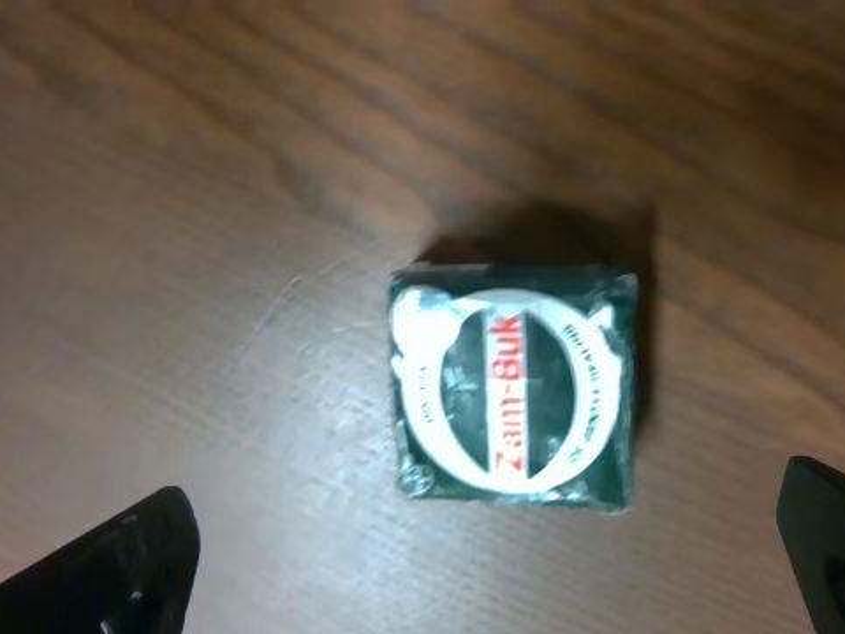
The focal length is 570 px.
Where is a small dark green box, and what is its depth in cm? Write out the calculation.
Location: (509, 335)
Endpoints: (394, 384), (630, 390)
Size in pixels = √((630 - 394)² + (390 - 384)²) = 236 px
Physical size ≈ 6.1 cm
Distance = focal length · physical size / size in pixels = 570 · 6.1 / 236 = 14.7 cm
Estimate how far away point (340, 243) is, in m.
0.17
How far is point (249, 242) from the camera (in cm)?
17.6
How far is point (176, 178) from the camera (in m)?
0.18
